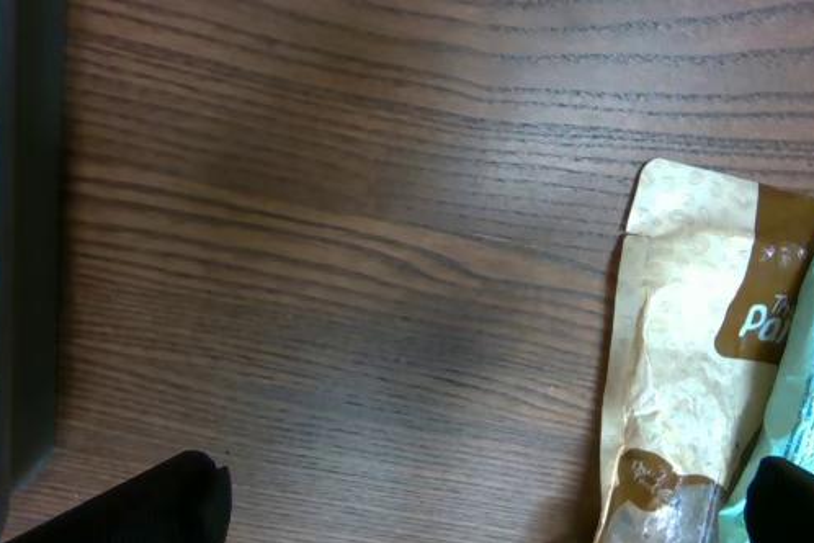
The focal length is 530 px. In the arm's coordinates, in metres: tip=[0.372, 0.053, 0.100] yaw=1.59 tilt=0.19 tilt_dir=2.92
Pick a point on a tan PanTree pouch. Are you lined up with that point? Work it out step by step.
Tan PanTree pouch: at (724, 234)
Going straight down, the gripper lands at: (458, 309)
Error right in the picture ~ 0.094 m
Error up in the picture ~ 0.029 m
Picture right, in the arm's axes = (cos(yaw), sin(yaw)) = (cos(1.59), sin(1.59)) = (-0.019, 1.000)
Picture up, in the arm's axes = (-sin(yaw), cos(yaw)) = (-1.000, -0.019)
Move = error right * picture right + error up * picture up = 0.094 * (-0.019, 1.000) + 0.029 * (-1.000, -0.019) = (-0.031, 0.093) m
New position = tip + move = (0.372, 0.053) + (-0.031, 0.093) = (0.341, 0.146) m
Length of the move = sqrt((-0.031)**2 + 0.093**2) = 0.098 m
Lined up (within 0.02 m)? 0.098 >= 0.02, so no
